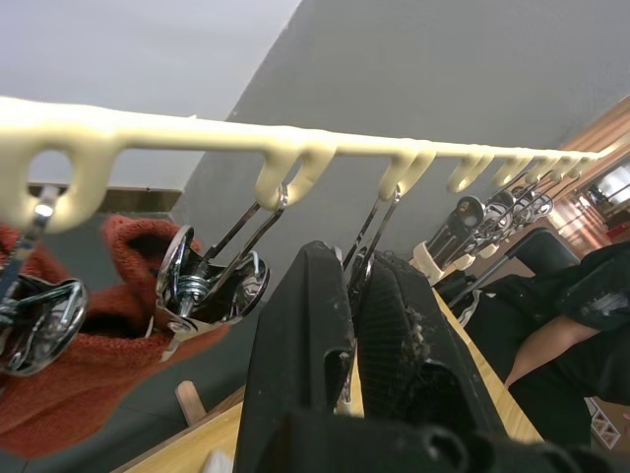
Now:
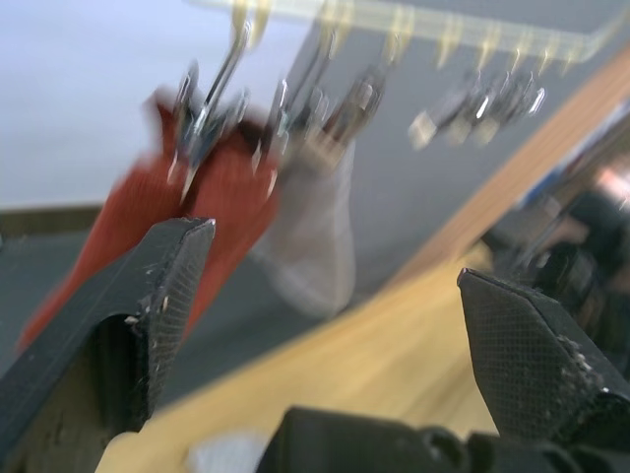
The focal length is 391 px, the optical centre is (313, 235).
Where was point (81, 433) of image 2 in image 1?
on the gripper
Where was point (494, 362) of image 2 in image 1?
on the gripper
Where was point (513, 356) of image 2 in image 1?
on the gripper
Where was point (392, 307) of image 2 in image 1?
hidden
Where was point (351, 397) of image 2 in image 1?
out of view
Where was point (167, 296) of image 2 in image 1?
on the gripper
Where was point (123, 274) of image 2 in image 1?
on the gripper
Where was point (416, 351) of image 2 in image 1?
hidden
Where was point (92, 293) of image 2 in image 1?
on the gripper
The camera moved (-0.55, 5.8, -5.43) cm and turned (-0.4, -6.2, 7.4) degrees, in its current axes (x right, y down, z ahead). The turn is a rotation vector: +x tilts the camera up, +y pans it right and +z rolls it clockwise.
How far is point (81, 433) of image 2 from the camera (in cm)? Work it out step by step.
Same point in image 1: it moves with the camera, so can't triangulate
Estimated depth ≈ 5.5 cm
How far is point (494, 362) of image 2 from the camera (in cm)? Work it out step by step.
Same point in image 1: it moves with the camera, so can't triangulate
Estimated depth ≈ 8.3 cm
